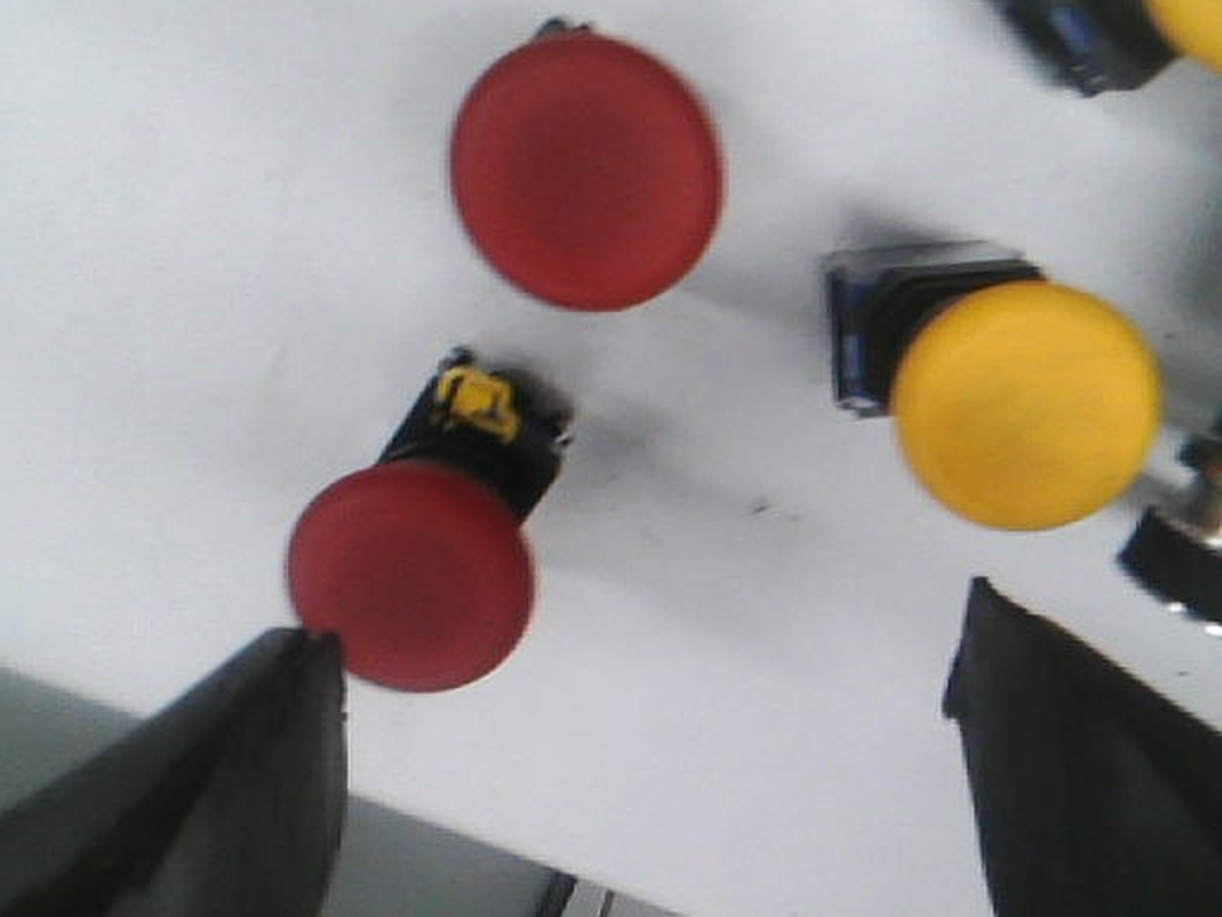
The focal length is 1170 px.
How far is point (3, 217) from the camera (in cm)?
23.7
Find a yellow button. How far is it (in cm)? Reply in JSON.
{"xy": [1023, 401], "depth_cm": 17.1}
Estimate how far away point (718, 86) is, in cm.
22.9
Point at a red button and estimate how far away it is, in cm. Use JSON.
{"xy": [584, 156], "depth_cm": 15.9}
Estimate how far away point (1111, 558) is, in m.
0.257
